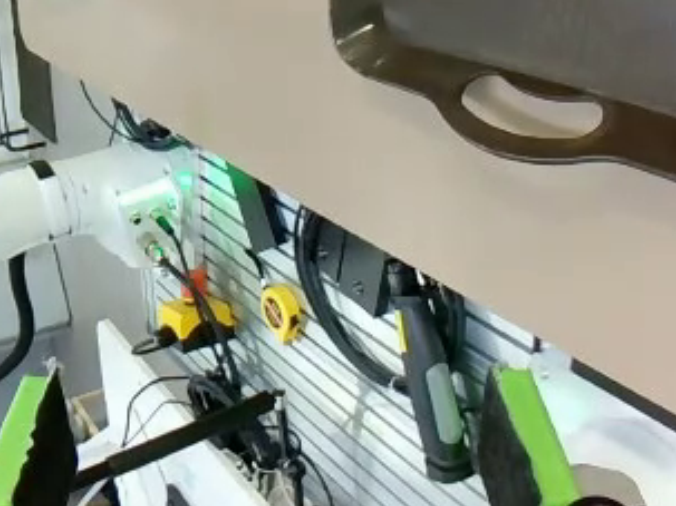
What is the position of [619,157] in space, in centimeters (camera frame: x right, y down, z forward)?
(12.1, -3.9, 33.3)

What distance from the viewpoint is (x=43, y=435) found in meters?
0.123

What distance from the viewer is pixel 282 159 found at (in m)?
0.614

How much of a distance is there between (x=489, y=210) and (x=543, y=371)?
0.243 meters

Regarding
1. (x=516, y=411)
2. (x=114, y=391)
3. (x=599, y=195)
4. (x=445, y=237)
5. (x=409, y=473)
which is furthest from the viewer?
(x=114, y=391)

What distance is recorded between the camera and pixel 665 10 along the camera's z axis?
0.317 m

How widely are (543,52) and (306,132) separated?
233 millimetres

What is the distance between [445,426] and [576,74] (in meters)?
0.413

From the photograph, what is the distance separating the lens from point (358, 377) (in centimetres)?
87.6

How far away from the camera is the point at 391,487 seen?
0.884m

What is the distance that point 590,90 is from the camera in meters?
0.364

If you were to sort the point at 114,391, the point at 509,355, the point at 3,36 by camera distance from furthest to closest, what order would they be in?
the point at 3,36 → the point at 114,391 → the point at 509,355

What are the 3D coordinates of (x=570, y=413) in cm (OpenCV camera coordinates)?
(18.4, 12.9, 61.8)

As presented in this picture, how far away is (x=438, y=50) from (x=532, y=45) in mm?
68

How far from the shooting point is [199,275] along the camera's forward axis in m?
1.095

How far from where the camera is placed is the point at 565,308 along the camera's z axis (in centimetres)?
42.0

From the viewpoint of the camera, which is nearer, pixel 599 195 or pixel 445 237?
pixel 599 195

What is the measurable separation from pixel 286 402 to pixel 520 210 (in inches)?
25.90

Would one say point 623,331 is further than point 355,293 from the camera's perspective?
No

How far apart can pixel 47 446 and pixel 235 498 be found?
1.026 metres

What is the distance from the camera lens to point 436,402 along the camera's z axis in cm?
70.6

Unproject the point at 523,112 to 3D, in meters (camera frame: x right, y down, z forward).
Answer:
(0.093, -0.068, 0.391)

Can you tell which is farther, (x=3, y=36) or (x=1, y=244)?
(x=3, y=36)
